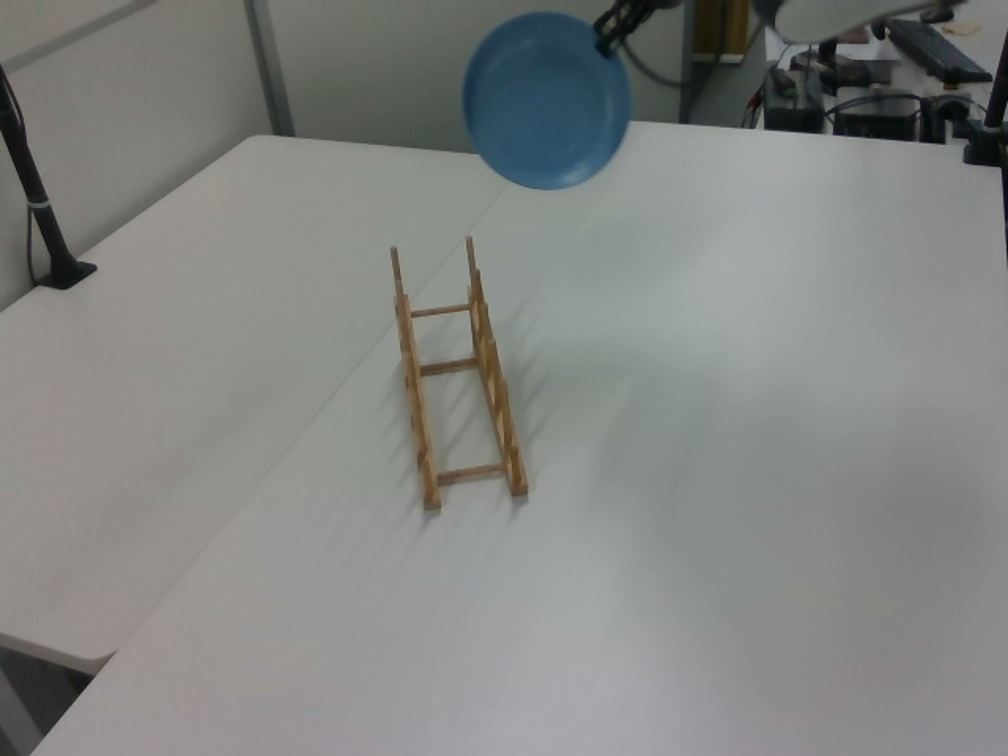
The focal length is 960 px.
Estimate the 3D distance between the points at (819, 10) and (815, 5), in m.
0.006
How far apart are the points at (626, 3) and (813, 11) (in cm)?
23.2
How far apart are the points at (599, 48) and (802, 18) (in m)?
0.315
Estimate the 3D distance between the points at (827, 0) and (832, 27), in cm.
3.1
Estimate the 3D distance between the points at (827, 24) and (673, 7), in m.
0.199
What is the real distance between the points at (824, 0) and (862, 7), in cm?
3.5
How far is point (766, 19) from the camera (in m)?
0.848
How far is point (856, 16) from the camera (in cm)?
82.2
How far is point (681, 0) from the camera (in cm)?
97.3
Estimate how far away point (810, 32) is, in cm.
83.6
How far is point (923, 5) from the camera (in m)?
0.818
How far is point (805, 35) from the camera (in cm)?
84.1
